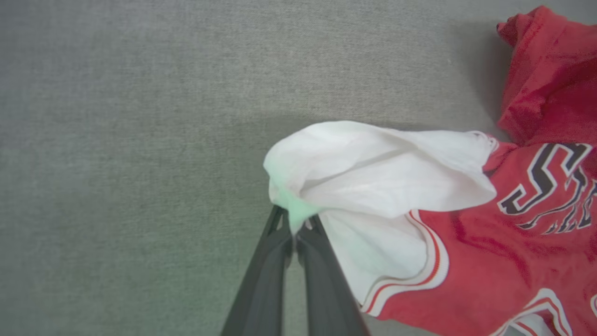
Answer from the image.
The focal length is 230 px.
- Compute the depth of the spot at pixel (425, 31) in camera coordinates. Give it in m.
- 0.180 metres
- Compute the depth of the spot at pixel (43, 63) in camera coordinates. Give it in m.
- 0.131 metres
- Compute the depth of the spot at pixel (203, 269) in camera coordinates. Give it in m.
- 0.132 metres
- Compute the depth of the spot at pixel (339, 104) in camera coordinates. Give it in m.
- 0.157 metres
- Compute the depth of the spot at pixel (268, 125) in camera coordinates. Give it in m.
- 0.147 metres
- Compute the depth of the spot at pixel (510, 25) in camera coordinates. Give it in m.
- 0.172 metres
